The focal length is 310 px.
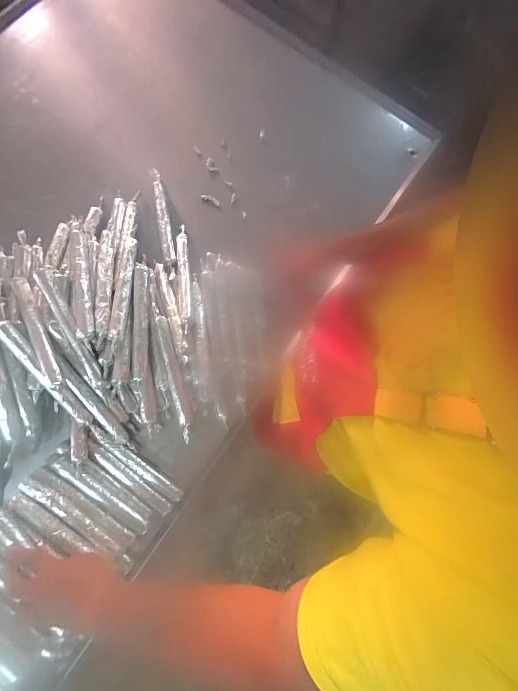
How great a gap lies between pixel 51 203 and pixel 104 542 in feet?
2.363

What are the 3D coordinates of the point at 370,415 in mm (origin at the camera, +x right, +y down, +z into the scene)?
(110, 69, 304)

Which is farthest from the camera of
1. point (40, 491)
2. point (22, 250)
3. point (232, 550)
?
point (232, 550)

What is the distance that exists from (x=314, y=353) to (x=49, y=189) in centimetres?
72.5

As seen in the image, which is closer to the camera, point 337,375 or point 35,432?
point 337,375

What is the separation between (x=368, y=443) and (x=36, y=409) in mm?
602

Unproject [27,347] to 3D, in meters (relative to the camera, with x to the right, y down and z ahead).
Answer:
(-0.414, 0.004, 0.552)

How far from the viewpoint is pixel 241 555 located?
1324 mm

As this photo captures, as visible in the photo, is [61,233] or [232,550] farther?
[232,550]

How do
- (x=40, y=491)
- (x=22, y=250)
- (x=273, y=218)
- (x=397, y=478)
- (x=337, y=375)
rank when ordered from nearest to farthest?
(x=397, y=478) → (x=337, y=375) → (x=40, y=491) → (x=22, y=250) → (x=273, y=218)

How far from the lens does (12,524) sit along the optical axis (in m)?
0.501

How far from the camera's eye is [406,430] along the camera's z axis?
0.261m

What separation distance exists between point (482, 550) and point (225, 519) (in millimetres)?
1428

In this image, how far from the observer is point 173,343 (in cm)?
60.9

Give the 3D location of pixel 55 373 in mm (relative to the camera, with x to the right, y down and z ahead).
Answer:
(-356, 49, 540)

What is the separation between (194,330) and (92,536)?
400 mm

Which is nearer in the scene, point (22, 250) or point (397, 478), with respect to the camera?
point (397, 478)

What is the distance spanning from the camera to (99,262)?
0.611m

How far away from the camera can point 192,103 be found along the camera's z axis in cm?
80.7

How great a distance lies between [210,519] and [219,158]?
140.6 centimetres

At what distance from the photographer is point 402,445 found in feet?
0.851

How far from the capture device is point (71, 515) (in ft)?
1.764

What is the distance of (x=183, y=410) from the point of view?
0.614 meters
